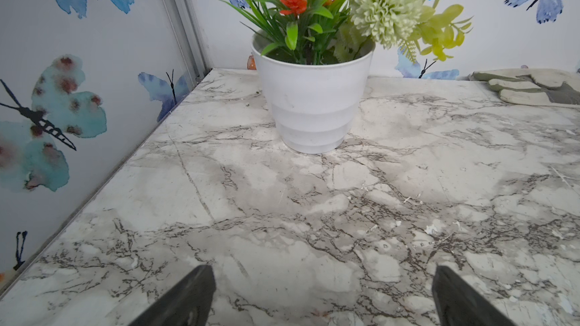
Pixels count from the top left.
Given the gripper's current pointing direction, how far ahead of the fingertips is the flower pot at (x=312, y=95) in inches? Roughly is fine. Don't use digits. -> six inches
